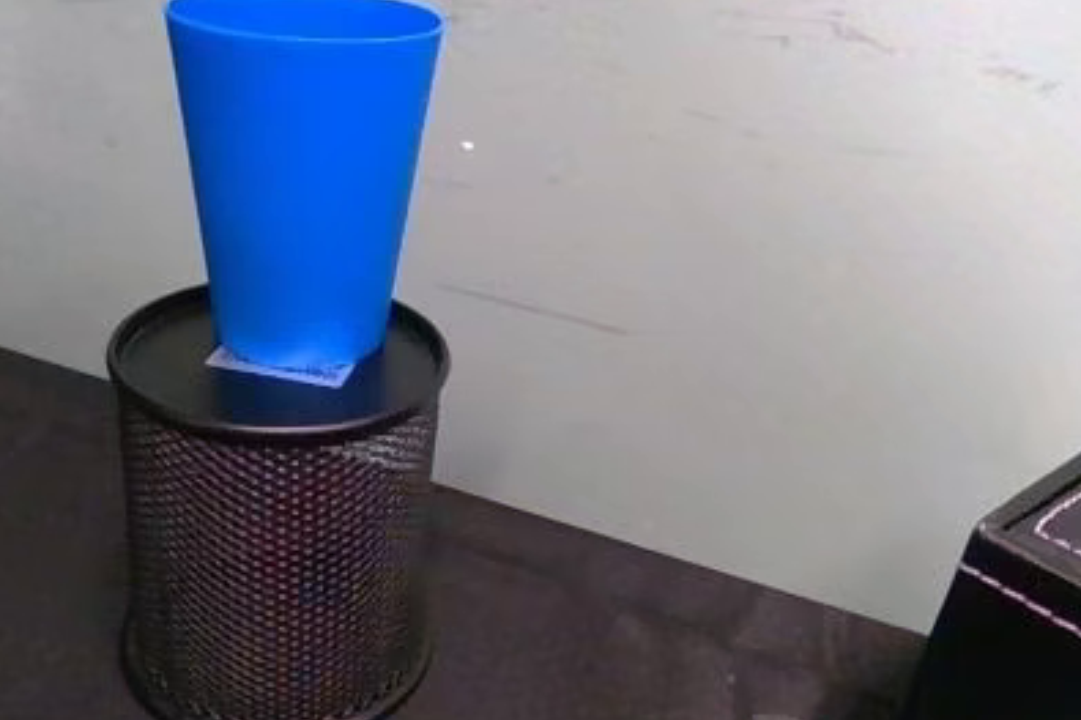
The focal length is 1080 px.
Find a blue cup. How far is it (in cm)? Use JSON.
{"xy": [302, 80], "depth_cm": 22.1}
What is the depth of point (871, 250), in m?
0.545
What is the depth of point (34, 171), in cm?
76.8
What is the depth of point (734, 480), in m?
0.639
